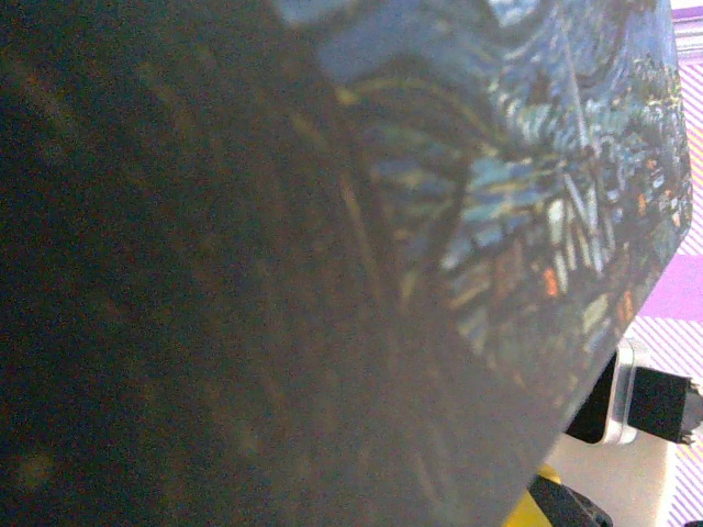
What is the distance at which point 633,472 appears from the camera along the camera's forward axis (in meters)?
0.145

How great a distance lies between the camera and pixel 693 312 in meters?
0.556

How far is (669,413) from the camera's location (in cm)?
14.7

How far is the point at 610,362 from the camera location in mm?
158

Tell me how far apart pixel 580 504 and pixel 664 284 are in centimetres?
56.8

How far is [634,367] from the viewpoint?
155 millimetres

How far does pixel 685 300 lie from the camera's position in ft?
1.839

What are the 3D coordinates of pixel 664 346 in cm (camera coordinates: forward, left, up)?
(56.4, -42.2, -10.8)

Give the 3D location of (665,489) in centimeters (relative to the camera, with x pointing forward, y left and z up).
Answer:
(14.1, -10.6, -7.4)

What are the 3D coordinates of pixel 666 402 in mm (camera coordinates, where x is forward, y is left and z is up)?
(148, -112, -48)

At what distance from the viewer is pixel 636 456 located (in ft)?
0.485

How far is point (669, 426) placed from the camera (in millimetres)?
146

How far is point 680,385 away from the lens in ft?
0.486
